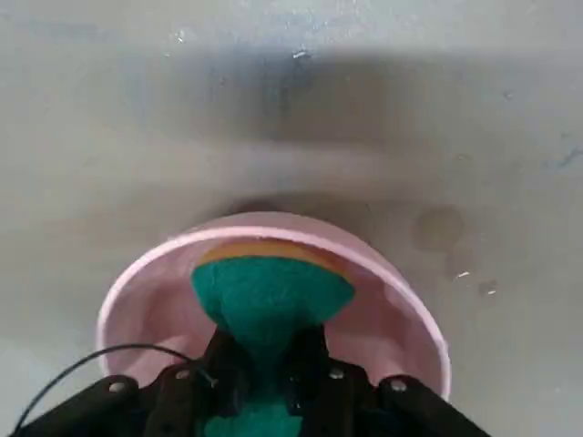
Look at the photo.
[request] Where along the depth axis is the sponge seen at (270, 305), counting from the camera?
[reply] I'd estimate 12.5 cm.
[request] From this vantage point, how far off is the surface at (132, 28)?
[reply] 13.7 cm or so.
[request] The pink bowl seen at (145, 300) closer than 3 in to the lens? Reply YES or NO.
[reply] NO
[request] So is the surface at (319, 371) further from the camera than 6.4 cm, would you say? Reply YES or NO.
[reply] YES
